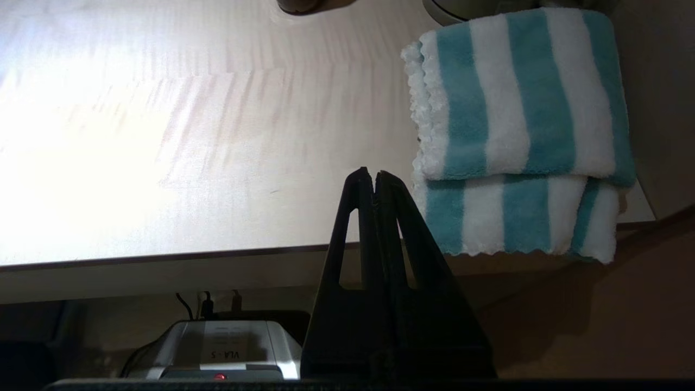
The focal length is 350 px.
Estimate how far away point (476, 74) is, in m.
0.280
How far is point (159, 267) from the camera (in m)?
0.321
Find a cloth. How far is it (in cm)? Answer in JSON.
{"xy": [516, 136], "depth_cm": 24.6}
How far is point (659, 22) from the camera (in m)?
0.264
